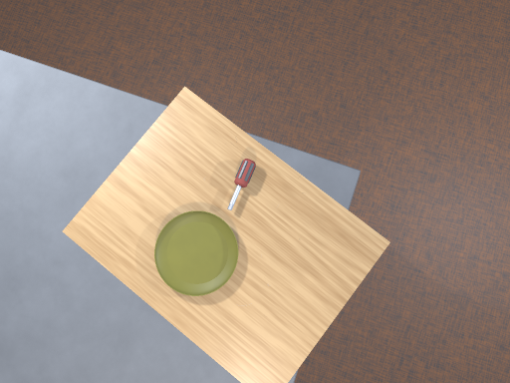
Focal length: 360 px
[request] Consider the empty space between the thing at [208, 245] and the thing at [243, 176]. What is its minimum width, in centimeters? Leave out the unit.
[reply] 1.8
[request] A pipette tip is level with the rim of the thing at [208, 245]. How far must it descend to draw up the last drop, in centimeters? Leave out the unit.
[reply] 1.1
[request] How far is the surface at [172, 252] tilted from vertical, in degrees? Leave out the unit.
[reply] 90
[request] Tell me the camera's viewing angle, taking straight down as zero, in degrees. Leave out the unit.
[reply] 8
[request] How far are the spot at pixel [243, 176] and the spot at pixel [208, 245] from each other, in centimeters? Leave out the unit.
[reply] 12.6
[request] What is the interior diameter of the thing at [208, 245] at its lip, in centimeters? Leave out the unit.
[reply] 13.1
